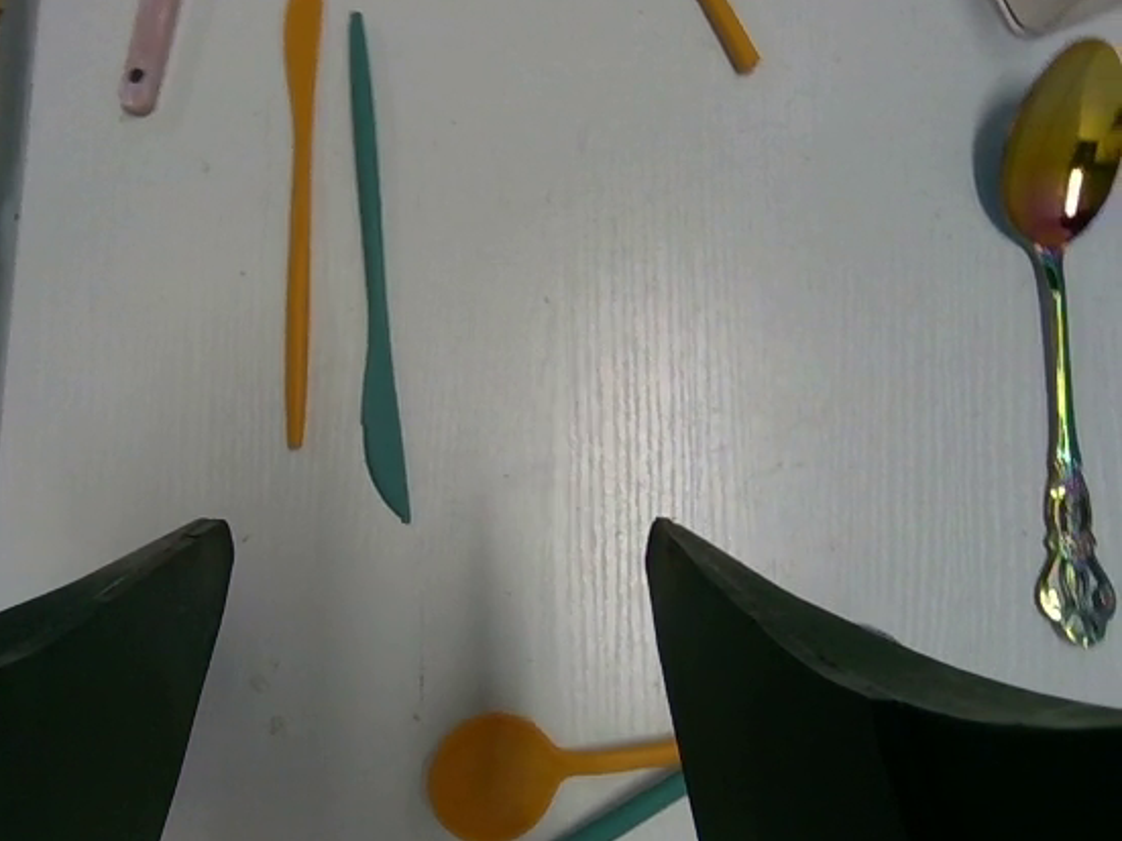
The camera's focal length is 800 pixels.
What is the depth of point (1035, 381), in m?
0.282
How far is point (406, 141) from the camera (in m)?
0.295
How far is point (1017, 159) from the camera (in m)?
0.277
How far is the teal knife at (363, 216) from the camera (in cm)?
30.2
